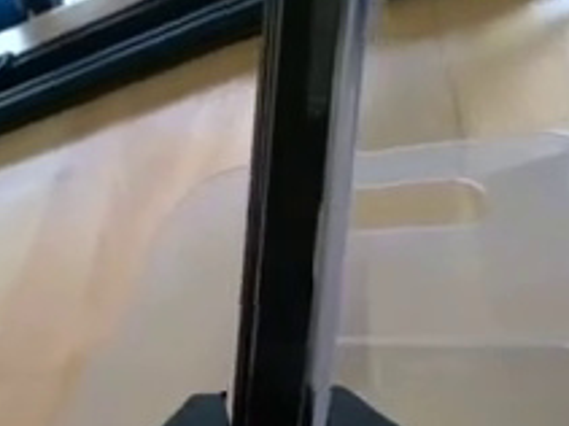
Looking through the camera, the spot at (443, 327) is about 0.315m away.
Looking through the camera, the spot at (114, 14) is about 0.613m away.
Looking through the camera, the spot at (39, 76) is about 0.627m away.
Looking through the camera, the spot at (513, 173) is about 0.360m away.
